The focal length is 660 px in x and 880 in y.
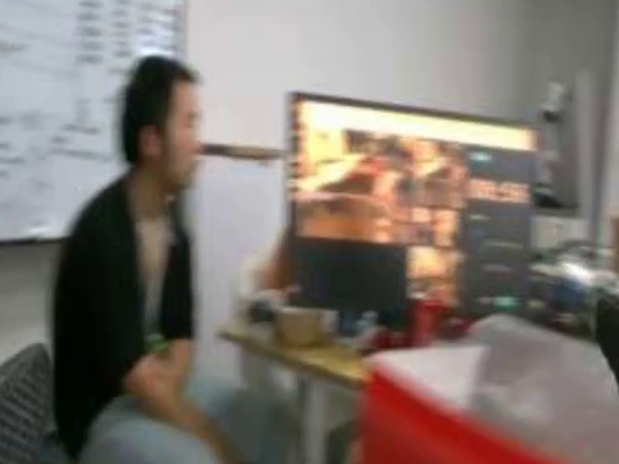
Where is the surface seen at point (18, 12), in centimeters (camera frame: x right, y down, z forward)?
(-105.1, -59.2, 231.8)

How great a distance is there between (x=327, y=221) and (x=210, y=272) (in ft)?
5.97

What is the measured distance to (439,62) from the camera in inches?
205.13

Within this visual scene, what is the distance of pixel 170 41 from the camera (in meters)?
2.90

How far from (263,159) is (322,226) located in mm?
1754

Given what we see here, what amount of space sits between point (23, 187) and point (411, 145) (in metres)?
1.56

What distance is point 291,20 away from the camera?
3760 millimetres

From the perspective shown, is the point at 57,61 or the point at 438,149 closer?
the point at 438,149

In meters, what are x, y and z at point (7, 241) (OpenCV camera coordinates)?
(-1.126, 0.027, 2.360)

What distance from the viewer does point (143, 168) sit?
1.74 meters

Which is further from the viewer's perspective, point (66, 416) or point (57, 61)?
point (57, 61)

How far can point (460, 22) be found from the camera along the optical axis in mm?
5473

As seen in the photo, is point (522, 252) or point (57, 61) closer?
point (522, 252)

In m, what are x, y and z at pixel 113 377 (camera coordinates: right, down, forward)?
(-0.513, 0.286, 1.665)

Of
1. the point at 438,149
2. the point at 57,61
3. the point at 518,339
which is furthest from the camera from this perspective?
the point at 57,61

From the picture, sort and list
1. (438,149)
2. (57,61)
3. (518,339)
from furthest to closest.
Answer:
1. (57,61)
2. (438,149)
3. (518,339)

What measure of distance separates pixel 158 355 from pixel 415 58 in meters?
3.55

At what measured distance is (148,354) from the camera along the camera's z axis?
171.8 centimetres

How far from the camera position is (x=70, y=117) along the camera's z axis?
2530 millimetres

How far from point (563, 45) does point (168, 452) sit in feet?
18.25

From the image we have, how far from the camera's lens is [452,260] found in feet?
5.18

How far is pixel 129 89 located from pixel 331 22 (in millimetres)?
2526

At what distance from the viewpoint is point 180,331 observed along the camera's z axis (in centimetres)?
192.0
